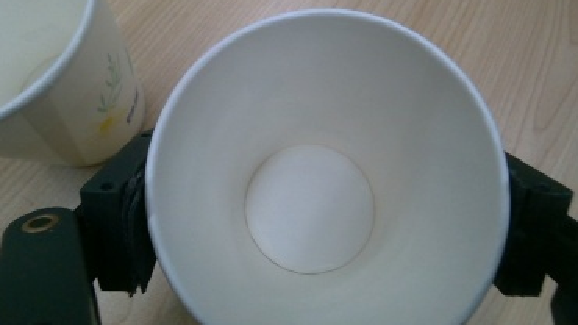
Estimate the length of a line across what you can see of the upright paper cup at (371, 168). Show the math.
True span ≈ 7.4 cm
Opposite edges: (147, 168), (506, 168)
Apparent span = 506 − 147 = 359 px
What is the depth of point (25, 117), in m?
0.074
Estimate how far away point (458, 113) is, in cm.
7.7
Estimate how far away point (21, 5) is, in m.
0.119
